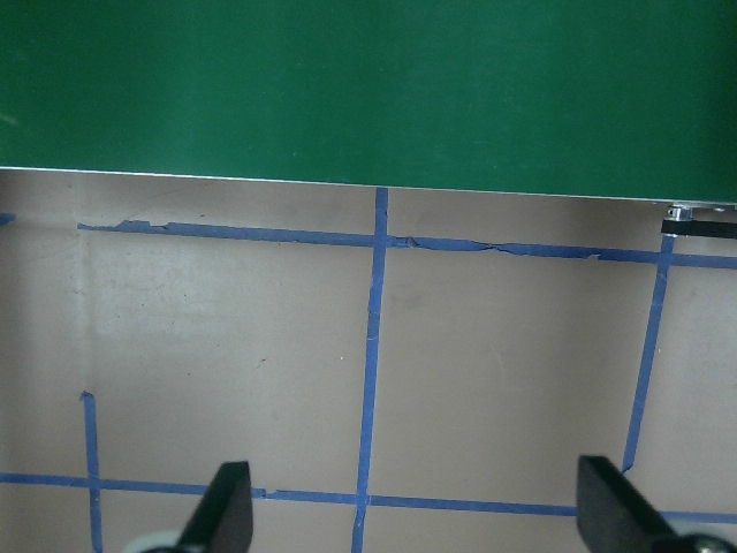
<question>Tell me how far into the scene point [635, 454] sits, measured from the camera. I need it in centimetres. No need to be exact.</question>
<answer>48 cm</answer>
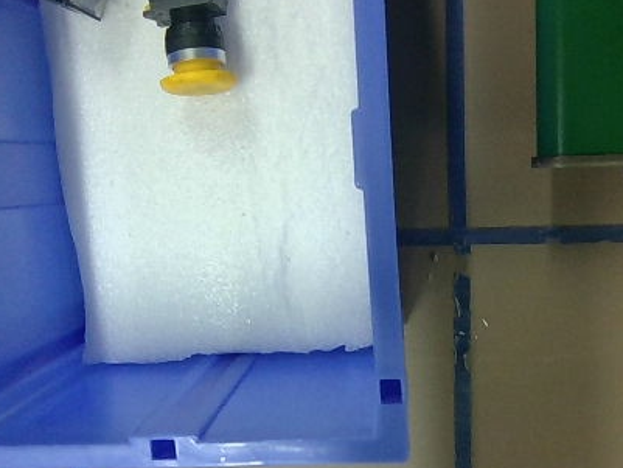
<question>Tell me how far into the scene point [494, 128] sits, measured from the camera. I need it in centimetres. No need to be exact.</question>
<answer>40 cm</answer>
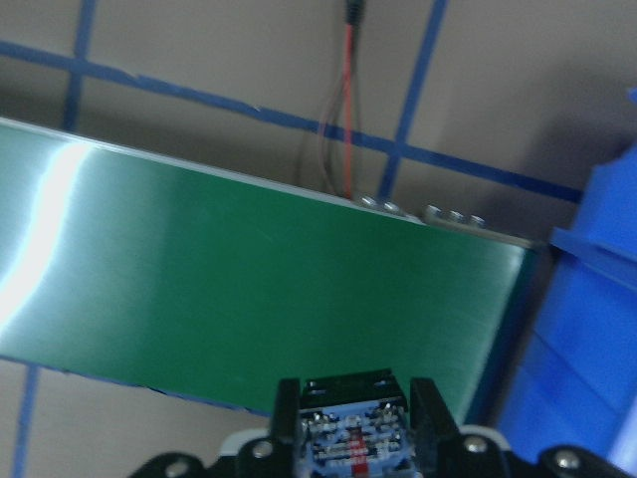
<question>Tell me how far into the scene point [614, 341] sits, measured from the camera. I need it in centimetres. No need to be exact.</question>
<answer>27 cm</answer>
